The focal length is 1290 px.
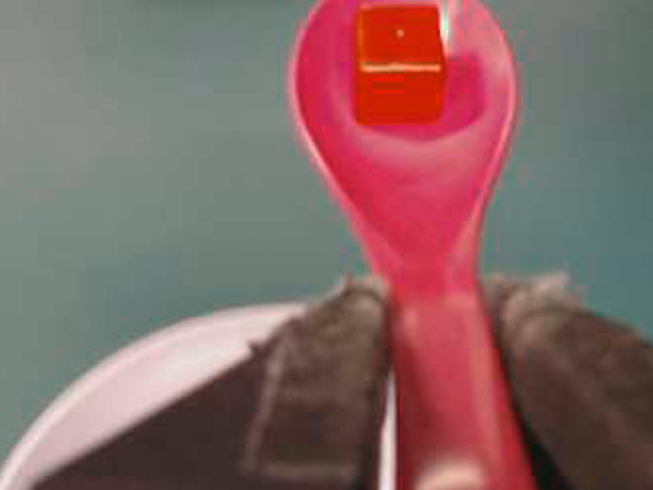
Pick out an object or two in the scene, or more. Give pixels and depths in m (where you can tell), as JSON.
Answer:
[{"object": "white bowl", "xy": [82, 423], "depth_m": 0.331}, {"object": "red block", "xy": [399, 62]}, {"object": "pink spoon", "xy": [425, 194]}]

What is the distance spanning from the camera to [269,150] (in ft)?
1.539

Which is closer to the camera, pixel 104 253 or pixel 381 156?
pixel 381 156

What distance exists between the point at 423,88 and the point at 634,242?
28.5 cm

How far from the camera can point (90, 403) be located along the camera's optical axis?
332mm

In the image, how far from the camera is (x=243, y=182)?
460 mm

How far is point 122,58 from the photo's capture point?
0.497 meters

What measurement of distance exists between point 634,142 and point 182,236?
6.72 inches

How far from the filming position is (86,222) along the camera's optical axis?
1.460ft

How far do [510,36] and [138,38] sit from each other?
14.6 centimetres

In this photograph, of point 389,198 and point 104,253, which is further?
point 104,253

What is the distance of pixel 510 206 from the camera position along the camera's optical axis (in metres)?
0.457

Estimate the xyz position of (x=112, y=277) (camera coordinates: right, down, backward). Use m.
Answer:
(-0.071, 0.011, -0.431)

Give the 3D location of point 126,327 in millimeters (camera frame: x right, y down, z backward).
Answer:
(-65, 27, -418)

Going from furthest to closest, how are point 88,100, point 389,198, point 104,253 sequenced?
point 88,100 → point 104,253 → point 389,198

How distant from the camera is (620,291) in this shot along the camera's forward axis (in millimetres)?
435

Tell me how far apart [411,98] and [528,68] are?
1.086 feet

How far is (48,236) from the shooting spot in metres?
0.441
